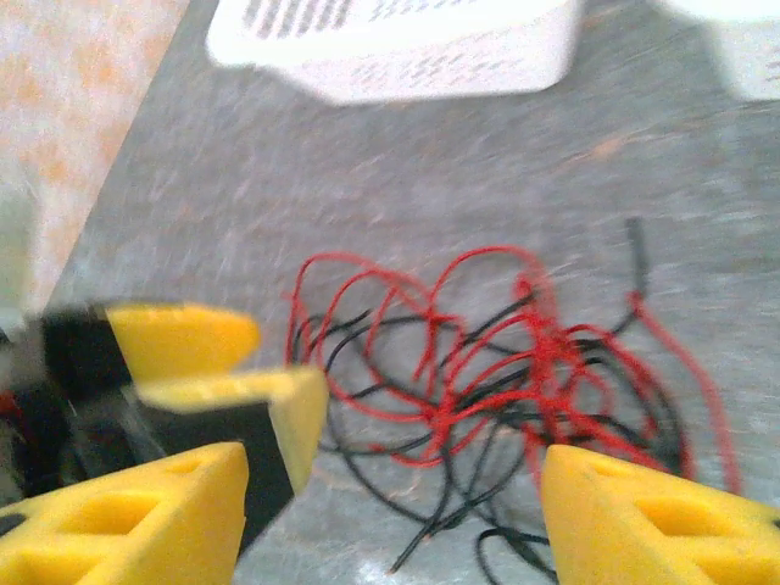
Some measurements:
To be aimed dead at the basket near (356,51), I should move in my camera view up.
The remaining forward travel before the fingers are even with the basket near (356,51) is 9 inches.
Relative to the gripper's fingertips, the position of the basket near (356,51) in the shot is higher.
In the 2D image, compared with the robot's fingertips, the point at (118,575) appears lower.
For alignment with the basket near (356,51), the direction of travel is left.
